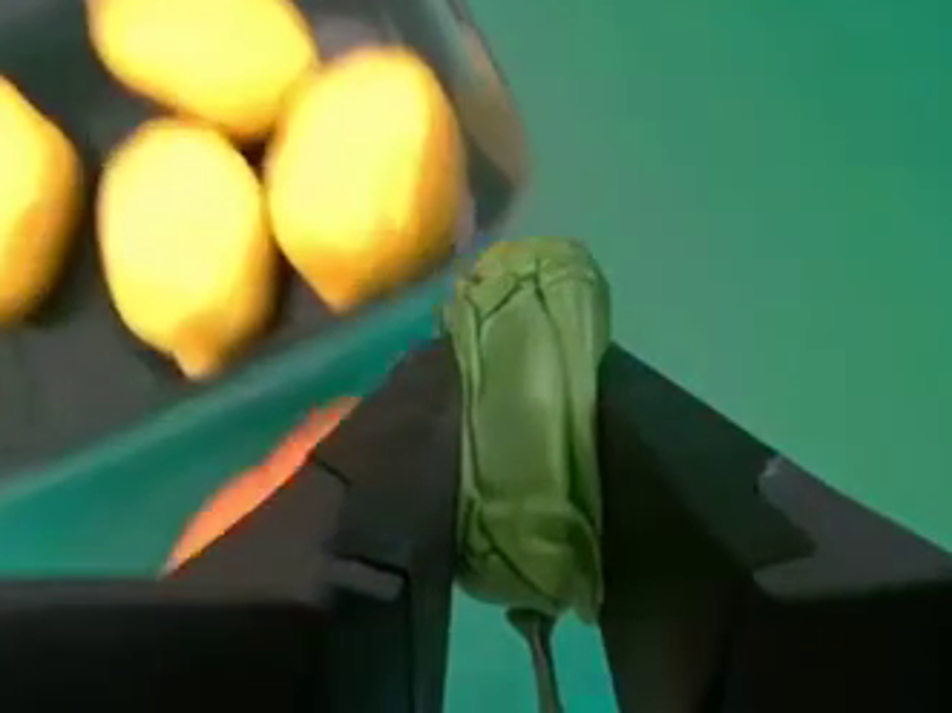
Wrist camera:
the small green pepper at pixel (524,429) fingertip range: 0.8 inches
